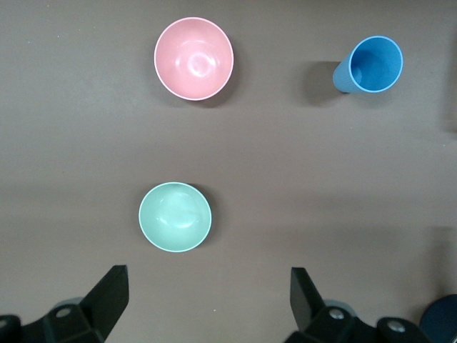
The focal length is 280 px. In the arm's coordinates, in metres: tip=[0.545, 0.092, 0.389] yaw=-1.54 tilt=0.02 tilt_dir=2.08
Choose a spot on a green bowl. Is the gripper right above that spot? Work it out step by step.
Green bowl: pixel (175, 212)
Spot straight below the gripper: (225, 178)
Offset right in the image ≈ -0.104 m
Offset up in the image ≈ -0.069 m
Image right, in the arm's axes = (cos(yaw), sin(yaw)) = (cos(-1.54), sin(-1.54)) = (0.031, -1.000)
Image up, in the arm's axes = (-sin(yaw), cos(yaw)) = (1.000, 0.031)
Move = offset right × image right + offset up × image up = -0.104 × (0.031, -1.000) + (-0.069) × (1.000, 0.031) = (-0.072, 0.102) m
New position = tip + move = (0.545, 0.092) + (-0.072, 0.102) = (0.473, 0.194) m
Distance to move = √((-0.072)² + 0.102²) = 0.125 m
Lined up (within 0.02 m)? 0.125 ≥ 0.02, so no
